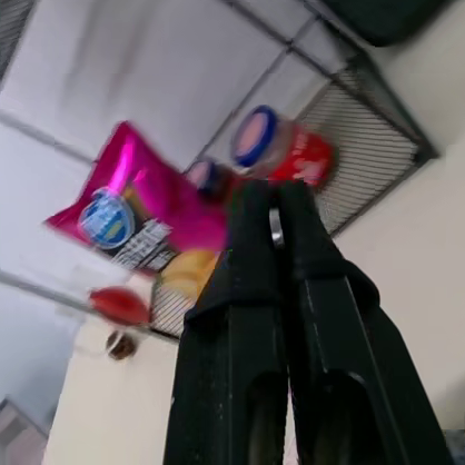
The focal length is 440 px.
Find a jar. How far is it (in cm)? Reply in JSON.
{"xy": [273, 147], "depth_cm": 38.2}
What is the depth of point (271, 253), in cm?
7.7
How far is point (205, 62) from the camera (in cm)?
51.8
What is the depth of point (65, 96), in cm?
56.0
